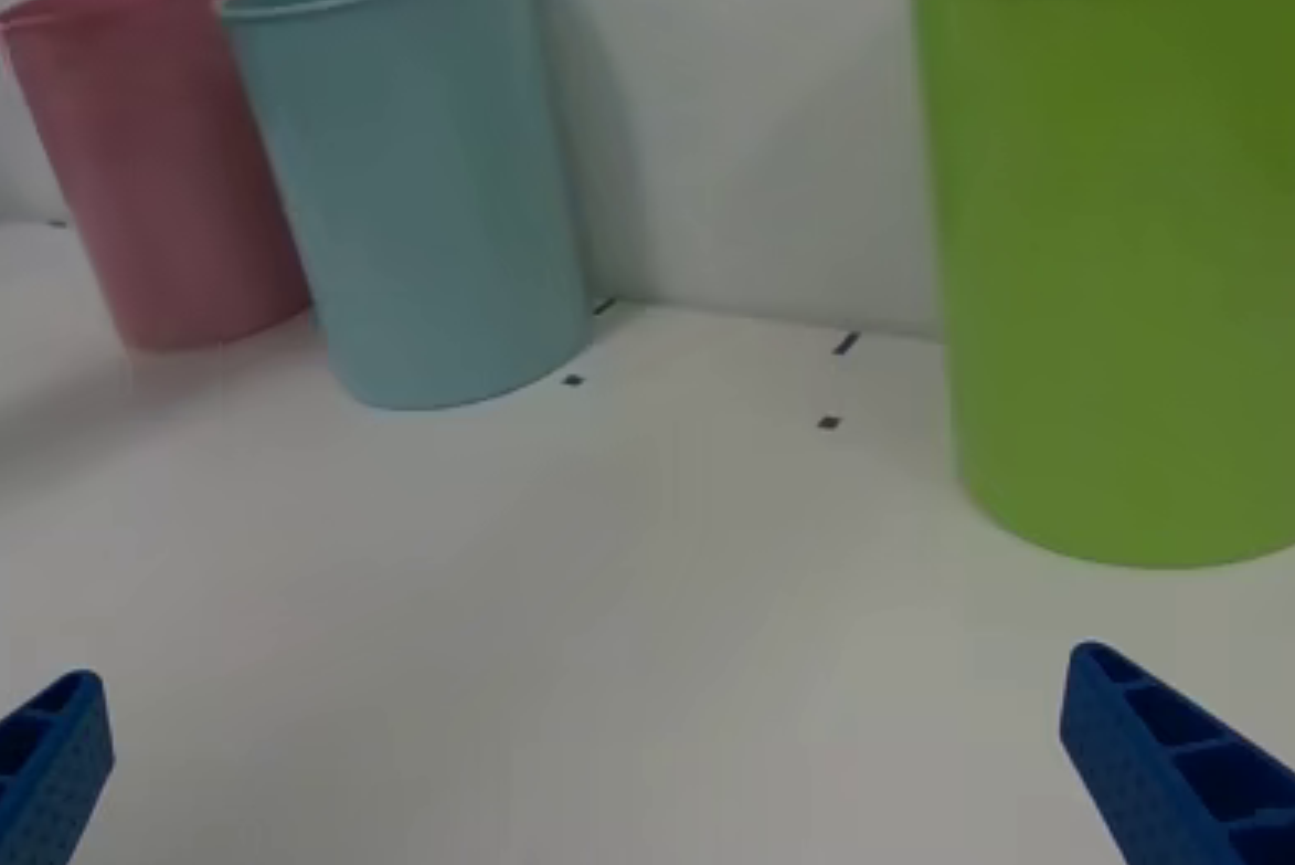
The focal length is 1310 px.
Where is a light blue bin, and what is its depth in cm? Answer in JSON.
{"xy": [432, 200], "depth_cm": 62.5}
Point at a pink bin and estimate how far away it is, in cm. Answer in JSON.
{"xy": [150, 154], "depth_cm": 74.0}
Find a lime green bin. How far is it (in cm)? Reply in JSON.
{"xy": [1157, 220], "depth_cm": 39.7}
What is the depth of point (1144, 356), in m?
0.43
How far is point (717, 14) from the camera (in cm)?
63.2
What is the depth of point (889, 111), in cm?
60.6
